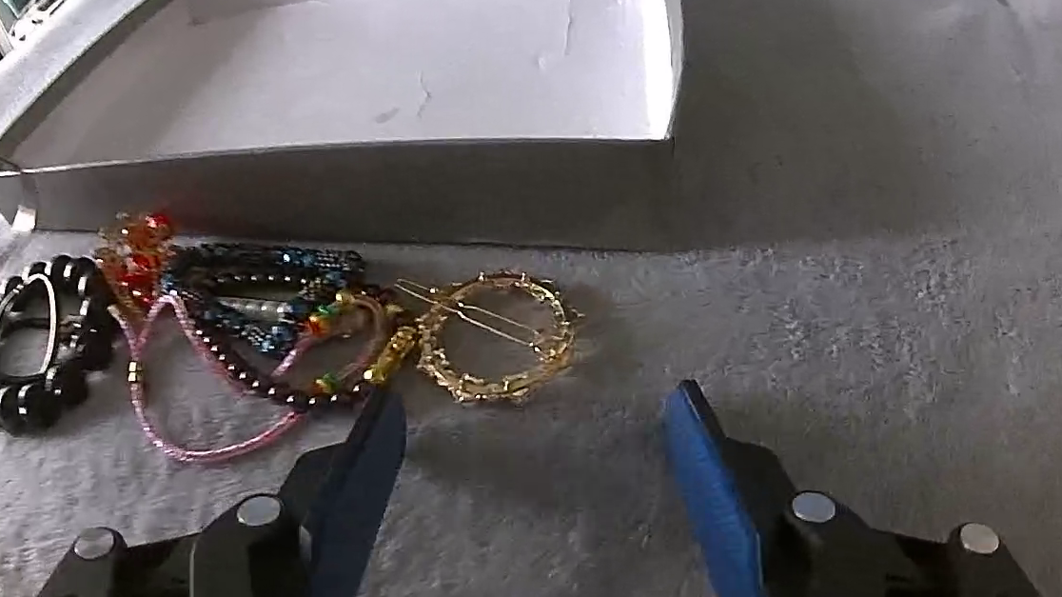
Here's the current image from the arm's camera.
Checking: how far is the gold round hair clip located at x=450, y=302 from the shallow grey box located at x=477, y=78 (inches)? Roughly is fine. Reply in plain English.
As the crow flies, the gold round hair clip located at x=450, y=302 to the shallow grey box located at x=477, y=78 is 4 in.
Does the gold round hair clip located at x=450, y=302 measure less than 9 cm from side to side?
Yes.
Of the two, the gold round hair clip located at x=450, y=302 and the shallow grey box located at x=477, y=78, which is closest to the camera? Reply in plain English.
The gold round hair clip located at x=450, y=302 and the shallow grey box located at x=477, y=78 differ in depth, and the closer of them is the gold round hair clip.
